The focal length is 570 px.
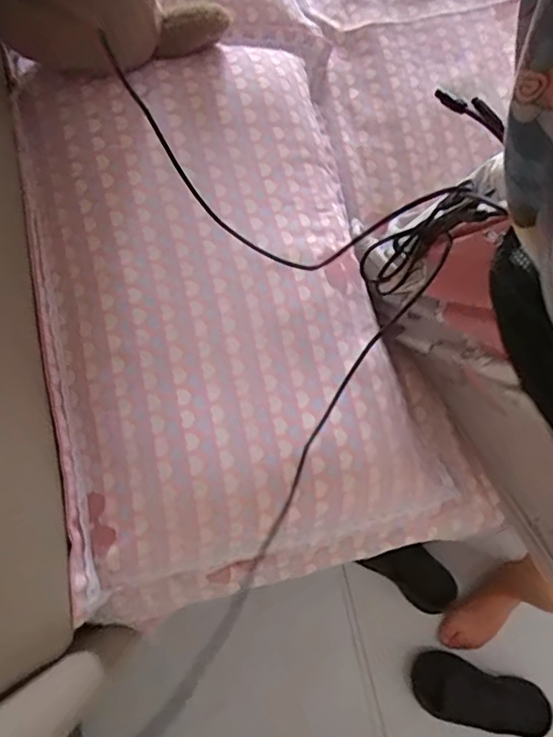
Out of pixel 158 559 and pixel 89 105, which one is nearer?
pixel 158 559

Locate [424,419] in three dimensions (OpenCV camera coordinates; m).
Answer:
(0.189, 0.065, 0.732)

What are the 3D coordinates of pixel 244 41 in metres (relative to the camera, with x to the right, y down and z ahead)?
(-0.045, -0.463, 0.802)

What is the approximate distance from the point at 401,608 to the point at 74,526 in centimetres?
74.1

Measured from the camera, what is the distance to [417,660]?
1.06 meters

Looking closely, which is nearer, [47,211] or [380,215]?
[47,211]

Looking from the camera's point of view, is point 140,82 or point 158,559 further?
point 140,82

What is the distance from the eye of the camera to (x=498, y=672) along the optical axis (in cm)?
104.4

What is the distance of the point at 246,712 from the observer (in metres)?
0.99

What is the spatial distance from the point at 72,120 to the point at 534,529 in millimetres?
713

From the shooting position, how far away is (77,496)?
0.59m

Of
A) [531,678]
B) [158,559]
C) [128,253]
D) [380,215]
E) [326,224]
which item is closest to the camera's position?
[158,559]

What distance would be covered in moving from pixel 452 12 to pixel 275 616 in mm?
1062

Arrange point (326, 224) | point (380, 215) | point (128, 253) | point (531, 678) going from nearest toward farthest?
point (128, 253)
point (326, 224)
point (380, 215)
point (531, 678)

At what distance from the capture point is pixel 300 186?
72.0 centimetres

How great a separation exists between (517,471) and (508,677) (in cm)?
61.5

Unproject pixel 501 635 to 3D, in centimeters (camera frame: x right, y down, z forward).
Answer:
(41.9, 49.7, 106.7)

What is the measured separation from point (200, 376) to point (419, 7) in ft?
2.29

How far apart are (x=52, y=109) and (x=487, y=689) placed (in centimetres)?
115.3

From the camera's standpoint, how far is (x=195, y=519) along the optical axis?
0.57 metres

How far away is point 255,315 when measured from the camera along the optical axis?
25.08 inches

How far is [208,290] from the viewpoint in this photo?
640 mm

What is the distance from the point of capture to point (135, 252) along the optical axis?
2.097 ft
